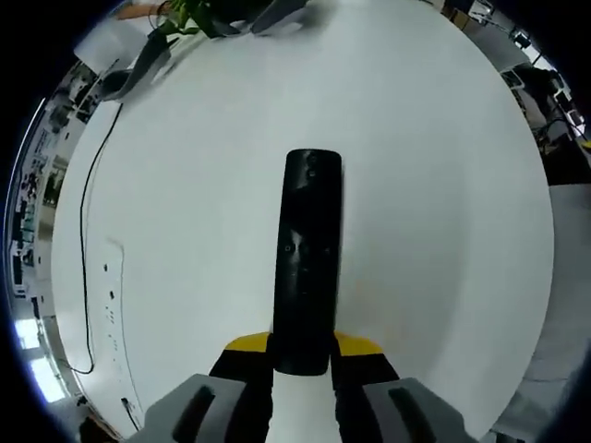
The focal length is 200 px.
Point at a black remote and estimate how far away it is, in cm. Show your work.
Position in the image: (306, 257)
Edge pixels: (276, 259), (339, 265)
Span in pixels = √((339 - 276)² + (265 - 259)²) = 63 px
True span ≈ 3.6 cm
Distance from the camera = focal length · true span / span in pixels = 200 · 3.6 / 63 = 11.4 cm
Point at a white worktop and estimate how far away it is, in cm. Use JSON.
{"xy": [443, 184], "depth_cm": 12.8}
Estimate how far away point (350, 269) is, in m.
0.127
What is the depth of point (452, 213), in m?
0.125
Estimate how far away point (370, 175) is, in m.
0.133
